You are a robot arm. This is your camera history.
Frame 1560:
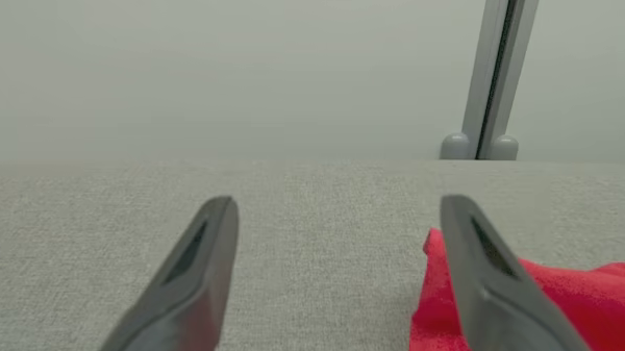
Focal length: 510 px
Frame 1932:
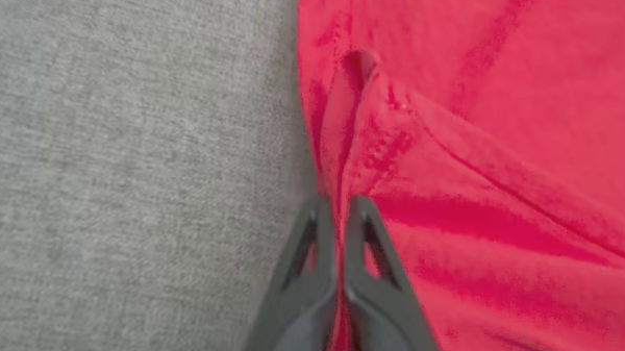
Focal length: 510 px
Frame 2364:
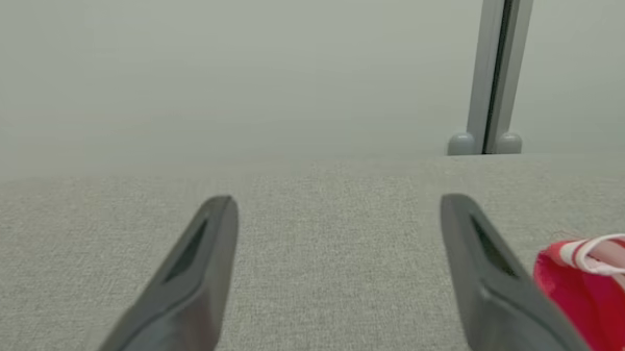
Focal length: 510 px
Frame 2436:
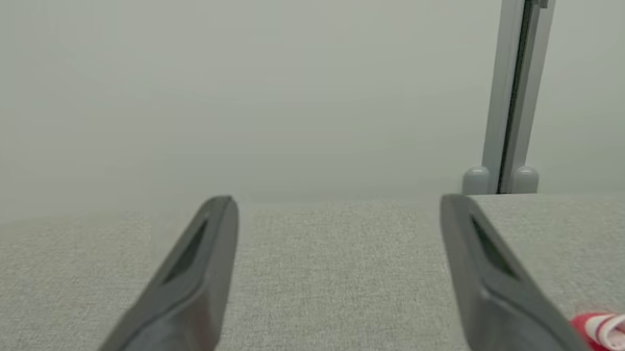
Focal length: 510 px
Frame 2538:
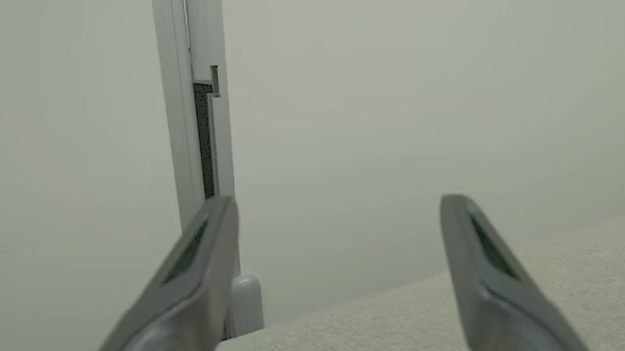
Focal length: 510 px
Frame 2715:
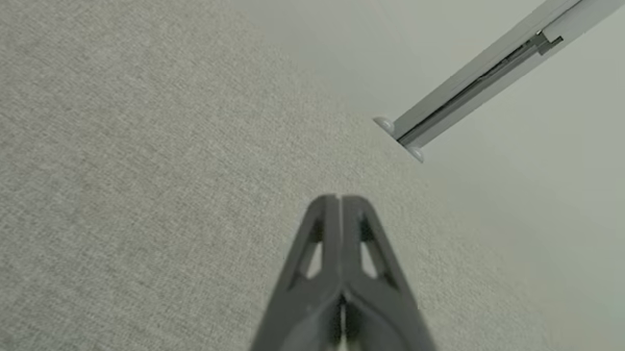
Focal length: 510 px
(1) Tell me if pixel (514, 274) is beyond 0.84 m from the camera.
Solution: no
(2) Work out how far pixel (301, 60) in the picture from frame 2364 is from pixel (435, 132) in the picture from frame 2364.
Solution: 0.233 m
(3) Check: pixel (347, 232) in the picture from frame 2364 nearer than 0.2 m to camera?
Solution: no
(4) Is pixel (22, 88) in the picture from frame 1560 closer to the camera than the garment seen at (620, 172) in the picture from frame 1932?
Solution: no
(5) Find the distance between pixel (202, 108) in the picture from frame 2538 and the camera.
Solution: 0.599 m
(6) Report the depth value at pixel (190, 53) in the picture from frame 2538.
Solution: 0.569 m
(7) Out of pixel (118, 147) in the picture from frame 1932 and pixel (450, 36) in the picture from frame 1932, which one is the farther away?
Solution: pixel (450, 36) in the picture from frame 1932
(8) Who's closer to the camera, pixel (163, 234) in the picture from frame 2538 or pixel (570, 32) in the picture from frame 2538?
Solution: pixel (163, 234) in the picture from frame 2538
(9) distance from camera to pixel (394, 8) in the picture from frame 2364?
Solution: 0.684 m
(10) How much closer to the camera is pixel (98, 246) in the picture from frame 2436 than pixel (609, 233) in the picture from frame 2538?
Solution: 0.077 m
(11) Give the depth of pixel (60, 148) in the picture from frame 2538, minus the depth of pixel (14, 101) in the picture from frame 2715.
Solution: 0.331 m
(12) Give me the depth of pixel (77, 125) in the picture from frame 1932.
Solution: 0.124 m
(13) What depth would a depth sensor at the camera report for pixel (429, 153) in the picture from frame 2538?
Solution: 0.725 m
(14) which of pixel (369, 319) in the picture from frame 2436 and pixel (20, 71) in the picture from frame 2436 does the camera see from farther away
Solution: pixel (20, 71) in the picture from frame 2436
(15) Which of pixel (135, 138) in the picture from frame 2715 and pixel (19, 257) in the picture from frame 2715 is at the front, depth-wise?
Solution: pixel (19, 257) in the picture from frame 2715
